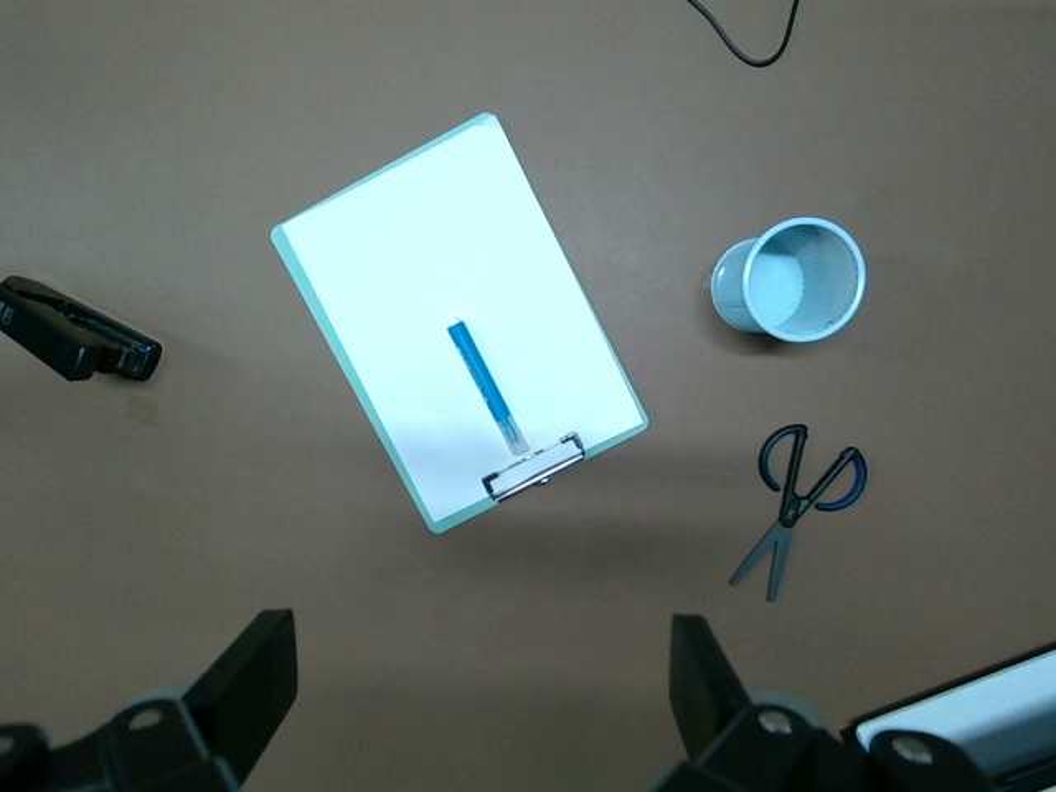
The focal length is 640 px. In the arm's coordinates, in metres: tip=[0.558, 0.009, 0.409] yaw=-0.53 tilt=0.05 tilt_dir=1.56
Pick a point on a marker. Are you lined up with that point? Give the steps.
Marker: at (485, 385)
Spot straight below the gripper: (527, 432)
Error right in the picture ≈ -0.036 m
Error up in the picture ≈ 0.044 m
Picture right, in the arm's axes = (cos(yaw), sin(yaw)) = (cos(-0.53), sin(-0.53)) = (0.863, -0.506)
Picture up, in the arm's axes = (-sin(yaw), cos(yaw)) = (0.506, 0.863)
Move = error right × picture right + error up × picture up = -0.036 × (0.863, -0.506) + 0.044 × (0.506, 0.863) = (-0.009, 0.056) m
Target = tip + move = (0.558, 0.009) + (-0.009, 0.056) = (0.549, 0.065) m
Distance to move = √((-0.009)² + 0.056²) = 0.057 m
Lined up (within 0.02 m)? 0.057 ≥ 0.02, so no
